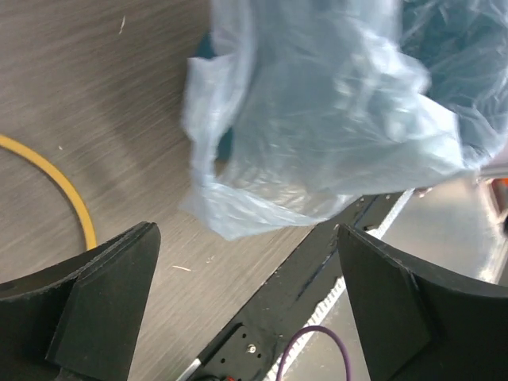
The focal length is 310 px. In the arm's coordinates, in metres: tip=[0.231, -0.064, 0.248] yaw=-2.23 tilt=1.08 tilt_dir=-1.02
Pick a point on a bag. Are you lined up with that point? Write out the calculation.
Bag: at (317, 119)
Where the gripper would land, going straight down: (131, 226)
Gap right in the picture ≈ 0.052 m
Gap up in the picture ≈ 0.065 m
Picture right, in the arm's axes = (cos(yaw), sin(yaw)) = (cos(-2.23), sin(-2.23)) = (-0.612, -0.790)
Picture up, in the arm's axes = (-sin(yaw), cos(yaw)) = (0.790, -0.612)
Move = gap right * picture right + gap up * picture up = 0.052 * (-0.612, -0.790) + 0.065 * (0.790, -0.612) = (0.020, -0.081) m
New position = tip + move = (0.231, -0.064) + (0.020, -0.081) = (0.251, -0.145) m
Length of the move = sqrt(0.020^2 + (-0.081)^2) = 0.083 m
Lined up (within 0.02 m)? 0.083 >= 0.02, so no
